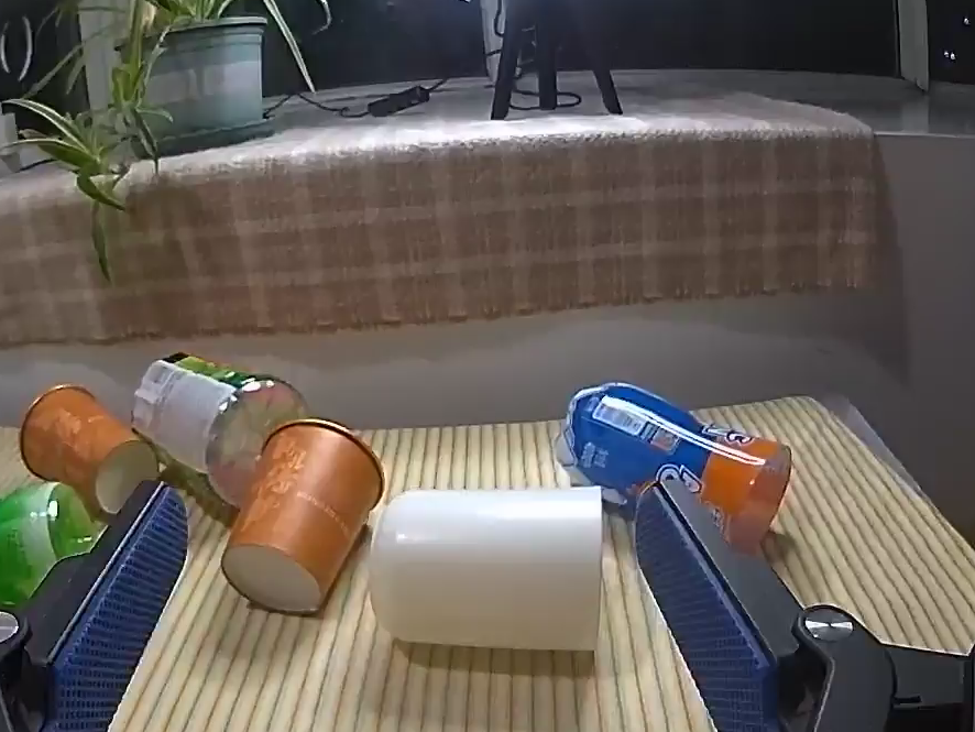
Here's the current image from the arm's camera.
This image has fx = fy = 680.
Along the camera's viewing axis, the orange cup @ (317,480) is 0.324 m out.
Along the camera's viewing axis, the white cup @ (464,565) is 0.255 m out.
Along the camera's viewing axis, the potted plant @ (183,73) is 0.560 m out.
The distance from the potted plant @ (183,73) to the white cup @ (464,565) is 0.491 m.
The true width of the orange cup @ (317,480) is 0.056 m.
